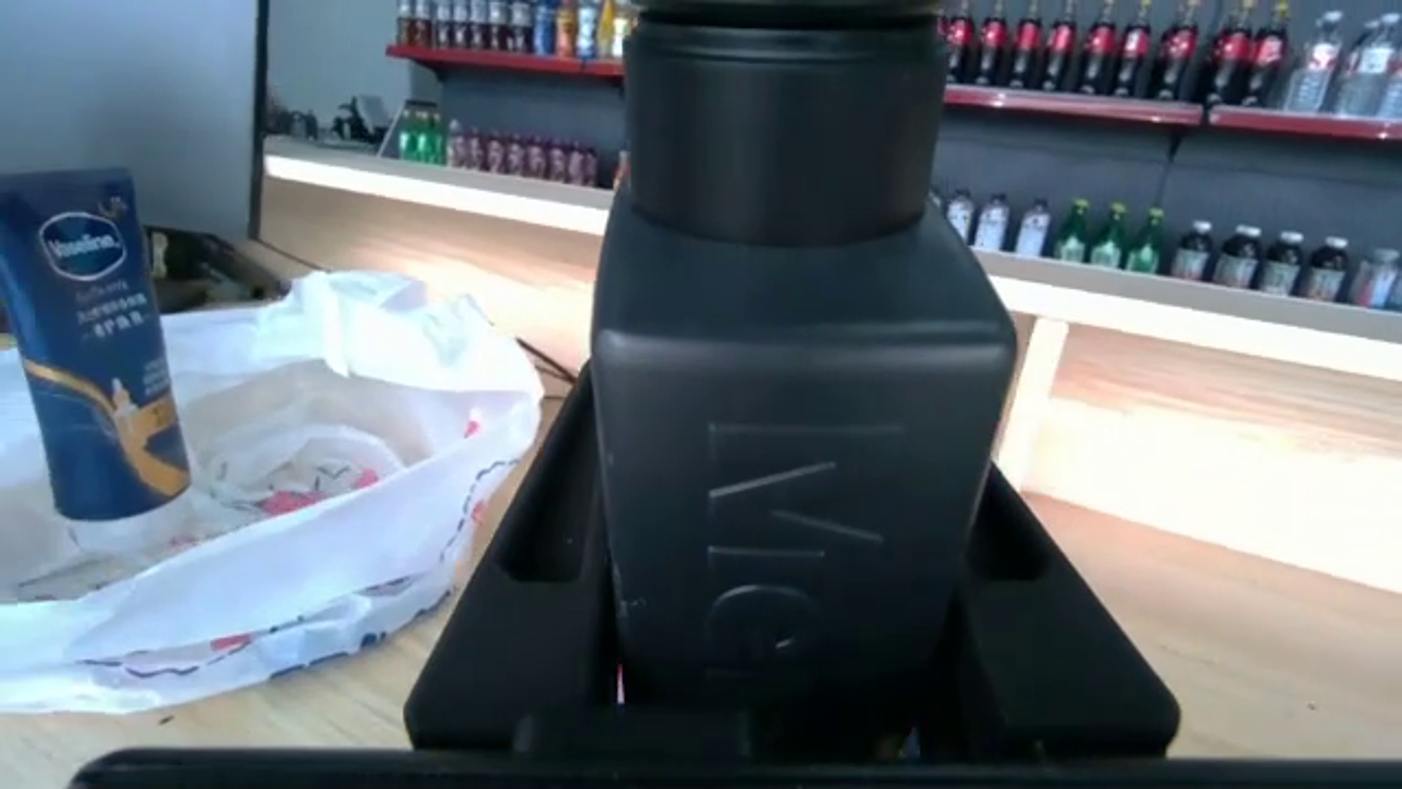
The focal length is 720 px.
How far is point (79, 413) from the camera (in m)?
0.33
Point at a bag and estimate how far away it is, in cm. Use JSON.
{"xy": [358, 393], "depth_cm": 42.2}
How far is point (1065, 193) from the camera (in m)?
1.80
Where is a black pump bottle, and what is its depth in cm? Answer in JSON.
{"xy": [805, 325], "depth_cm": 6.0}
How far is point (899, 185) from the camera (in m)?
0.07
